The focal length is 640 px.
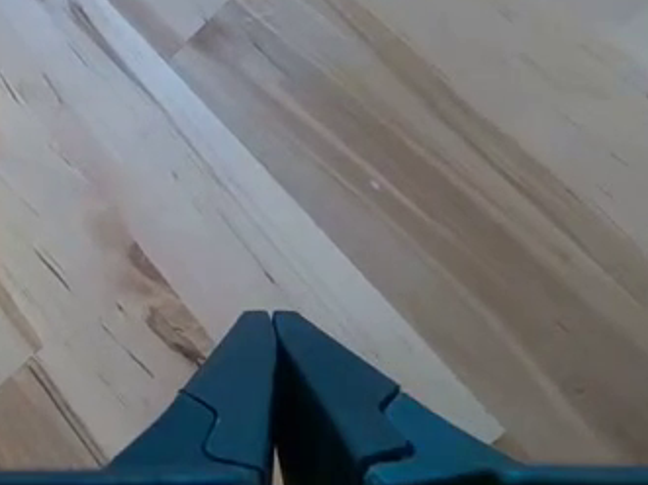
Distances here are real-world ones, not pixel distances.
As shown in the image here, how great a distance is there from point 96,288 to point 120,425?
0.138 feet

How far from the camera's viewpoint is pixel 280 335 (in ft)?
0.310

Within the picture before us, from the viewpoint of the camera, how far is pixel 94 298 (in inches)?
7.49

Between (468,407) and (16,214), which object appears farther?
(16,214)

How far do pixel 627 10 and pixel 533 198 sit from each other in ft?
0.182

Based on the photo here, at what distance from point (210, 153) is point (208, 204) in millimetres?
16

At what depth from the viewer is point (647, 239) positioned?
0.561ft

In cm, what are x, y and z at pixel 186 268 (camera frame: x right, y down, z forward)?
(-4.1, 0.8, 18.7)

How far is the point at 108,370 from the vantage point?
0.610 ft

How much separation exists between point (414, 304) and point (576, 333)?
39mm

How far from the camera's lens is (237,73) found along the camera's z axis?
194 mm

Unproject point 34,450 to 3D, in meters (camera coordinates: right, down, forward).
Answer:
(-0.089, 0.065, 0.185)

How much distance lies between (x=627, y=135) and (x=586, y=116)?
0.42 inches

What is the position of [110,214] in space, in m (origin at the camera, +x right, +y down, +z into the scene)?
(-0.068, -0.009, 0.194)

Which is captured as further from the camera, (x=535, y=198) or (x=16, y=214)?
(x=16, y=214)

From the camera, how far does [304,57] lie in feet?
0.629

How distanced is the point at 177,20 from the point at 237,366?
0.152 m

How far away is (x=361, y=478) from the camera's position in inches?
2.46

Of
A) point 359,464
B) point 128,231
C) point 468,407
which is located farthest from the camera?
point 128,231

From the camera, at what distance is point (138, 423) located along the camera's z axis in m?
0.182

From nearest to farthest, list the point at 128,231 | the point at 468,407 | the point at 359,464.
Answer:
the point at 359,464
the point at 468,407
the point at 128,231

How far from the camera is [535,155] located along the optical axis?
0.178m

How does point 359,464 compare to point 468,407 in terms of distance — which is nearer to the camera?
point 359,464
